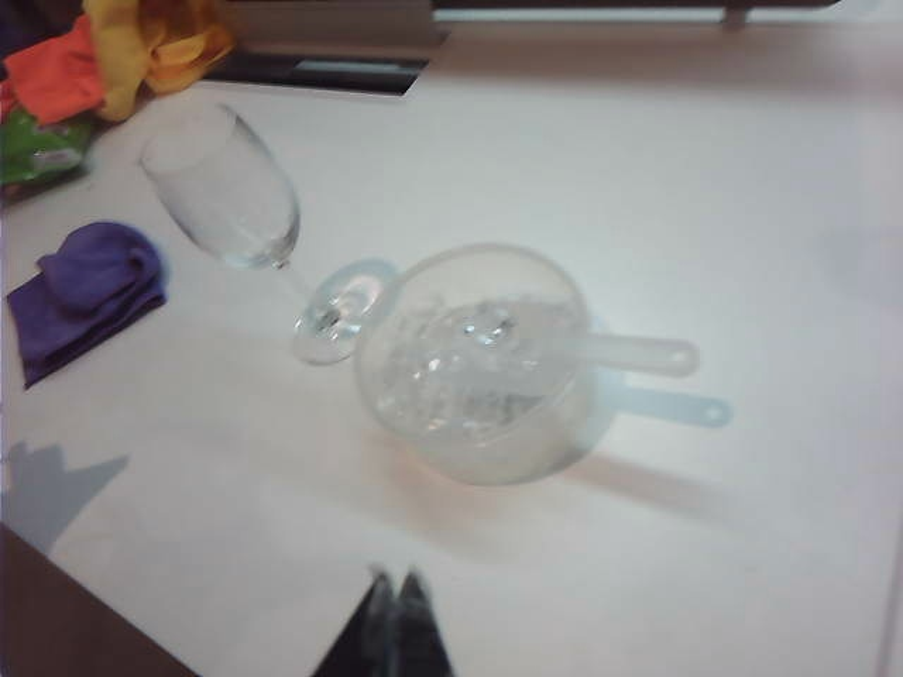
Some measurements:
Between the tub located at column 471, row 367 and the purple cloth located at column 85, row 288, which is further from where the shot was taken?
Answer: the purple cloth
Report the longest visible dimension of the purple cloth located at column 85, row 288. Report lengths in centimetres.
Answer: Around 16.1 centimetres long.
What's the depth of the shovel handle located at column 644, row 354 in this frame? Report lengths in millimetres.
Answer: Its depth is about 414 millimetres.
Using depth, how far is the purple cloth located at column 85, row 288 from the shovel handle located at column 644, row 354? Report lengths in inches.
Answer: Roughly 21.0 inches in a straight line.
